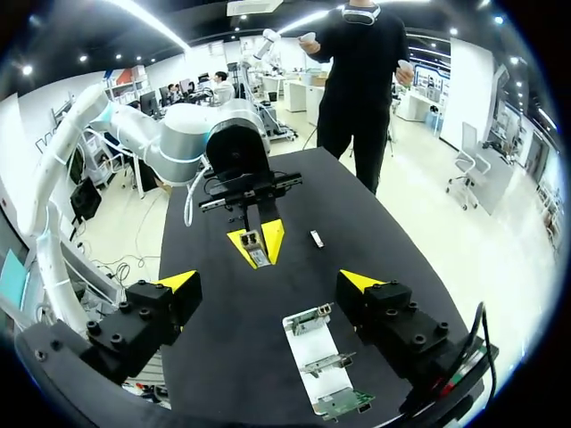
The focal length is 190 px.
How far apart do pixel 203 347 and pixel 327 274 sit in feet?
1.031

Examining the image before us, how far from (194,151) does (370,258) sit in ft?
1.489

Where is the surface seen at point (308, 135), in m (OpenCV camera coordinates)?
(0.505, -1.113, 2.718)

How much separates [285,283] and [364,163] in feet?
3.182

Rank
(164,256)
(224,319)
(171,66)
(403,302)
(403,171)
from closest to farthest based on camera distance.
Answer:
(403,302)
(224,319)
(164,256)
(403,171)
(171,66)

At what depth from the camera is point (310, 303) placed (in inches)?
13.67

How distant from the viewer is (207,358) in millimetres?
271

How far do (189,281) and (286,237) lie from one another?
399 mm

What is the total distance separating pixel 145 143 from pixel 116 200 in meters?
2.731

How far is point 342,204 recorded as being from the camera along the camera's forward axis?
536 mm

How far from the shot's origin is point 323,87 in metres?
2.482

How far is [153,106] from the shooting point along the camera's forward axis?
74.56 inches

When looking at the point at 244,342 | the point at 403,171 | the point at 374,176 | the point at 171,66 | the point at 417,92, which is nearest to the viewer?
the point at 244,342

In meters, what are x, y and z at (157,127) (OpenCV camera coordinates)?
(-0.285, -0.195, 0.362)

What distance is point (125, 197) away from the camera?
208.8 cm

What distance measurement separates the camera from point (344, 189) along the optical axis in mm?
580

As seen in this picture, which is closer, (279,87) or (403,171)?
(403,171)

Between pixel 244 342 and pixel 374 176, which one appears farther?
pixel 374 176

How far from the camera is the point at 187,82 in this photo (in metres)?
2.129

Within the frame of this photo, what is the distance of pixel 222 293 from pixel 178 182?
264mm

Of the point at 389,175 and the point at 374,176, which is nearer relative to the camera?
the point at 374,176

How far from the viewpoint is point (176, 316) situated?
6.7cm

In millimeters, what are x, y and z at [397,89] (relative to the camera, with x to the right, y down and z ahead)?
(1943, -1895, 2080)
